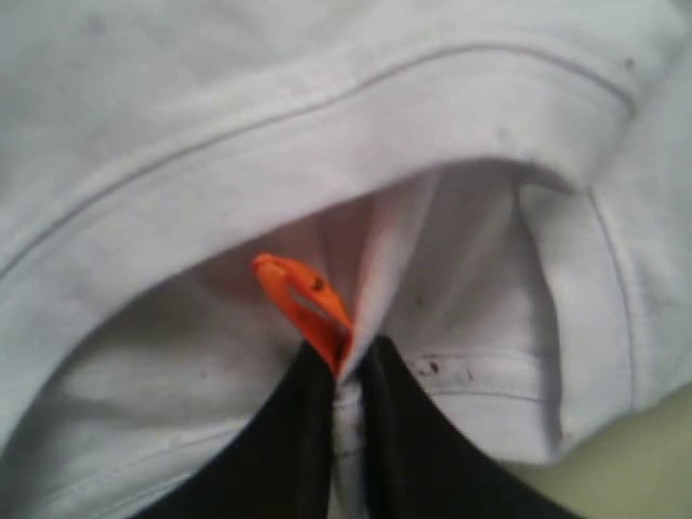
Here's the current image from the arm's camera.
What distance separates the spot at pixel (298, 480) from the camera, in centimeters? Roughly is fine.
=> approximately 7 cm
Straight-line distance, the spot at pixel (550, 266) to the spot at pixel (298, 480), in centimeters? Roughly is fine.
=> approximately 8 cm
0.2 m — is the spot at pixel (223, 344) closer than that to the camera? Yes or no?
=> yes
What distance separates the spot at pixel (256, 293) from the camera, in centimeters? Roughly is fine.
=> approximately 11 cm
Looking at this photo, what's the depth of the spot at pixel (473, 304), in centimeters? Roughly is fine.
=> approximately 12 cm
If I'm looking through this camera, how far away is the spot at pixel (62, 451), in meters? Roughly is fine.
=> approximately 0.10 m
